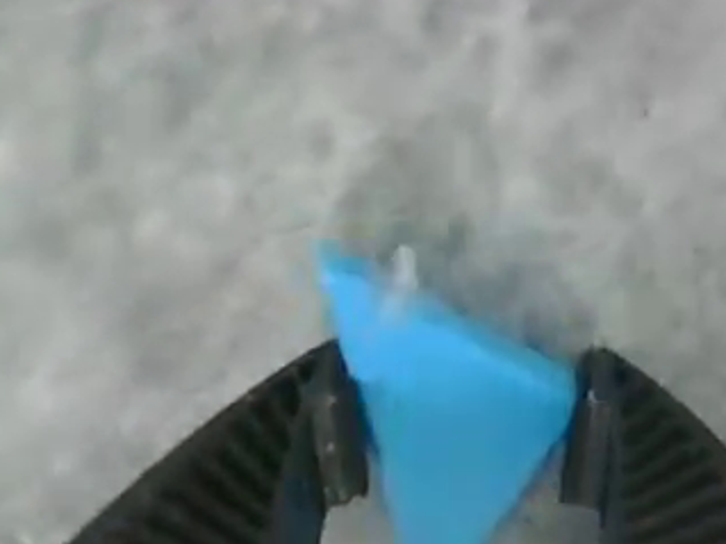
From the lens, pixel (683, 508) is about 0.095 m away.
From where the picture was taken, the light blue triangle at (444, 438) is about 0.114 m away.
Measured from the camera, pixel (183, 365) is 0.124 m away.
